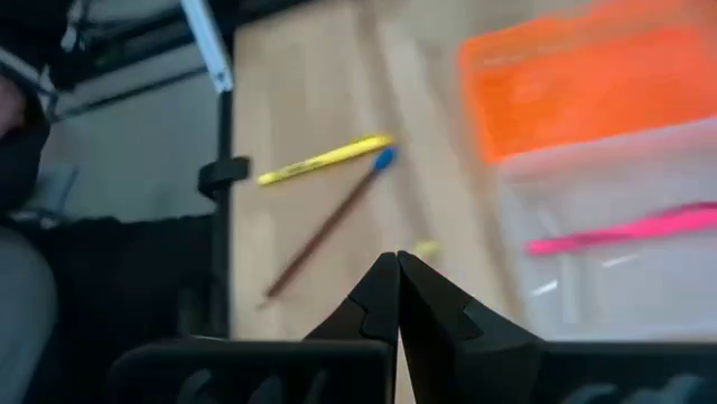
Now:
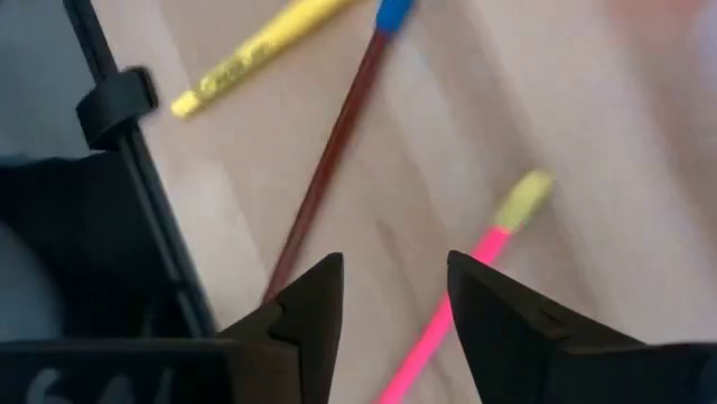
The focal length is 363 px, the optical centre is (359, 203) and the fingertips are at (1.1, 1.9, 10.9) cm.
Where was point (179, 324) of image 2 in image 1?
[205, 308]
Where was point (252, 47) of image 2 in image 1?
[311, 161]
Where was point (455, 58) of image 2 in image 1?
[405, 188]
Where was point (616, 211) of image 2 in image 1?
[465, 264]
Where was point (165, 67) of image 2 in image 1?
[261, 159]
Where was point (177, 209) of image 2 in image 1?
[237, 231]
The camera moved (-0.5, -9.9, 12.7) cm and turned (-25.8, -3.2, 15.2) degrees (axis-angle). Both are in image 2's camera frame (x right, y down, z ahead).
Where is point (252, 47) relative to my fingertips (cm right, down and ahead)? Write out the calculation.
Match in image 1: (311, 161)
Lens distortion: small
Without the rotation = (311, 161) rotated by (25.8, 3.2, -15.2) degrees = (291, -9)
Parallax in y = -9 - 47 = -56 px
Pixels from centre = -9 - 203 = -212 px
Depth = (focal length · move down - pixels from centre · move ahead) / parallax = (363 · (-9.9) - (-212) · 12.7) / (-56) = (-3593.7 - (-2692.4)) / (-56) = -901.3 / (-56) = 16.1 cm
Right of the camera = (x - centre x) · depth / focal length = (252 - 359) · 16.1 / 363 = -4.7 cm
Down from the camera = (y - centre y) · depth / focal length = (47 - 203) · 16.1 / 363 = -6.9 cm
From the fingertips = (right, down, depth) - fingertips = (-4.7, -6.9, 16.1) - (1.1, 1.9, 10.9) = (-5.8, -8.8, 5.2) cm
Is that point where the fingertips would close? no
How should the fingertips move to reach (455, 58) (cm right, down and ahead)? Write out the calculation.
Match in image 1: (405, 188)
Lens distortion: small
Without the rotation = (405, 188) rotated by (25.8, 3.2, -15.2) degrees = (403, -8)
Parallax in y = -8 - 58 = -66 px
Pixels from centre = -8 - 203 = -211 px
Depth = (focal length · move down - pixels from centre · move ahead) / parallax = (363 · (-9.9) - (-211) · 12.7) / (-66) = (-3593.7 - (-2679.7)) / (-66) = -914 / (-66) = 13.8 cm
Right of the camera = (x - centre x) · depth / focal length = (455 - 359) · 13.8 / 363 = 3.6 cm
Down from the camera = (y - centre y) · depth / focal length = (58 - 203) · 13.8 / 363 = -5.5 cm
From the fingertips = (right, down, depth) - fingertips = (3.6, -5.5, 13.8) - (1.1, 1.9, 10.9) = (2.5, -7.4, 2.9) cm
Is that point where the fingertips would close? no
